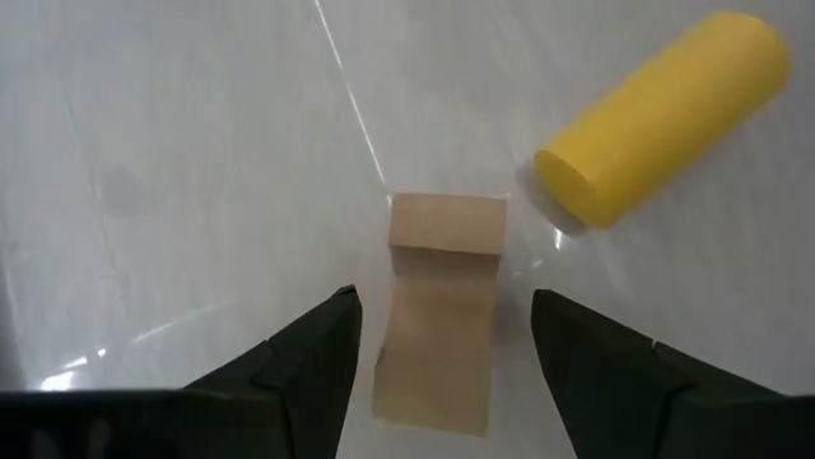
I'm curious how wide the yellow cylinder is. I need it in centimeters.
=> 2.8 centimeters
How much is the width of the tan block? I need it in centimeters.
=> 2.8 centimeters
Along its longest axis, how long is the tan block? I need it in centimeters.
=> 6.1 centimeters
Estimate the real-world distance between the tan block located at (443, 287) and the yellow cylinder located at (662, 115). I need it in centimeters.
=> 7.1 centimeters
